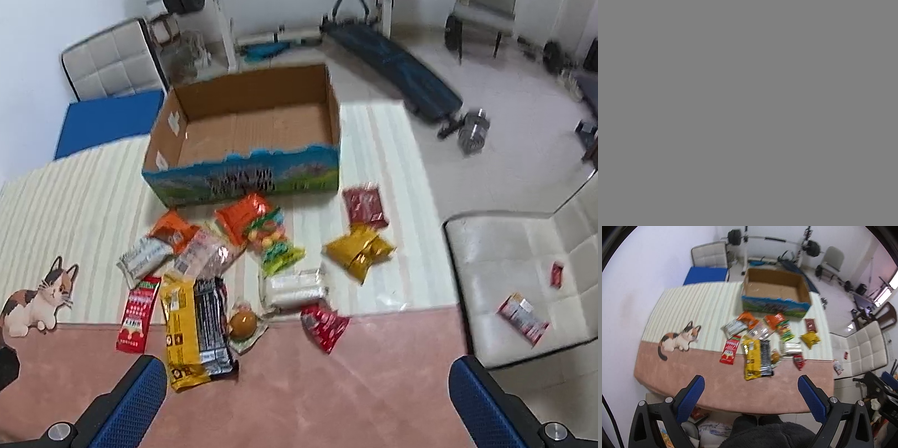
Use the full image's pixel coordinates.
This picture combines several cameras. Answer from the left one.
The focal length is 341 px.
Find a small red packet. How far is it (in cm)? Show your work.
Position in the image: (323, 324)
Edge pixels: (299, 315), (340, 337)
Apparent size = √((340 - 299)² + (337 - 315)²) = 47 px
True size ≈ 6.2 cm
Distance = focal length × true size / apparent size = 341 × 6.2 / 47 = 45.0 cm
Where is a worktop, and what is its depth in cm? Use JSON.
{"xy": [310, 414], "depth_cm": 40.4}
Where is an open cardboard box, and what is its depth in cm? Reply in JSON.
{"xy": [250, 133], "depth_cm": 62.2}
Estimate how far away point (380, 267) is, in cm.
48.4
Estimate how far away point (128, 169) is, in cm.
64.2
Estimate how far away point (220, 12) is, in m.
1.516
